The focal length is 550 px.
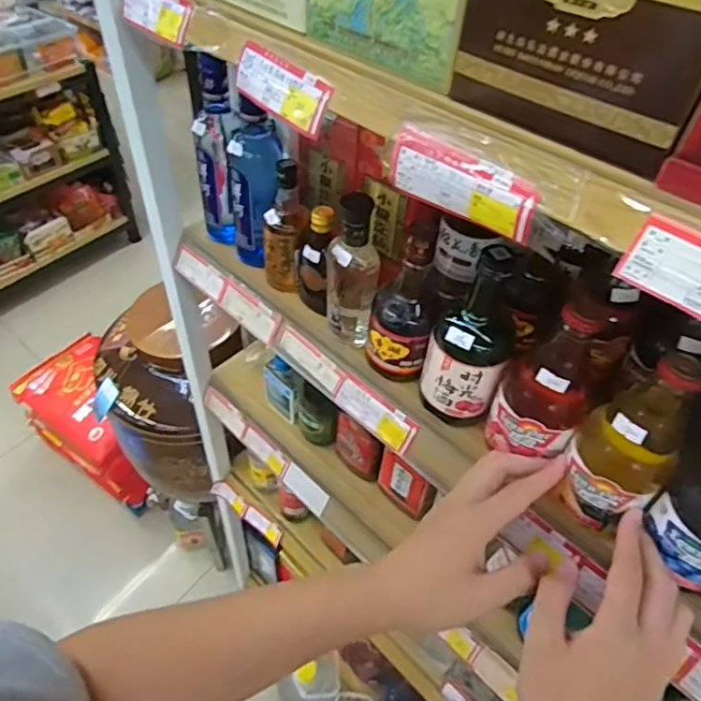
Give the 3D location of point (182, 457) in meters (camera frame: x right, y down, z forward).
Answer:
(-0.353, 0.217, 1.170)

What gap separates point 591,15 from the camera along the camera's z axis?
0.24 metres

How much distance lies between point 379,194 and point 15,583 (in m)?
1.86

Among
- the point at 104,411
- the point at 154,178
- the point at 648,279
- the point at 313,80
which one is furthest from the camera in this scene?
the point at 104,411

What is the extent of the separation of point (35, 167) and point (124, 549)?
1.49 m

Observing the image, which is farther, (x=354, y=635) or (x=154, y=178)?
(x=154, y=178)

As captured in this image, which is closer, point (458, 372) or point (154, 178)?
point (458, 372)

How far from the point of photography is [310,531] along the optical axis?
3.520ft

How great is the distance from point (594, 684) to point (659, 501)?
13.1 centimetres

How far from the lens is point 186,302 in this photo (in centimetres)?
78.2

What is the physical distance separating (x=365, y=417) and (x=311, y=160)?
28.2 cm

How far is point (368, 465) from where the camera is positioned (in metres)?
0.77

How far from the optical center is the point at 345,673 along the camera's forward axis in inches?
53.03

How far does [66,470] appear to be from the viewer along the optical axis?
188.5cm

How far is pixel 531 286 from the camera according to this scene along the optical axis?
53.6 cm

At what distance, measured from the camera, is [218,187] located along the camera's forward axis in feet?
1.99

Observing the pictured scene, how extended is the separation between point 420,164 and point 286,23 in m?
0.16

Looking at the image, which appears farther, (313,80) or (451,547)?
(451,547)

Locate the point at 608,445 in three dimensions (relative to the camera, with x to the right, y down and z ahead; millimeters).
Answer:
(187, 67, 411)

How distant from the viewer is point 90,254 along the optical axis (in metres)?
2.35

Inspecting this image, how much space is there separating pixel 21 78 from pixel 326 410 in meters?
1.93

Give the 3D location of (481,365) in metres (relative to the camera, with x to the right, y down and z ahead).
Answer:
(0.108, 0.010, 0.461)

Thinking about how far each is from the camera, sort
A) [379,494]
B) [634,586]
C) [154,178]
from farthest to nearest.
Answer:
[379,494], [154,178], [634,586]
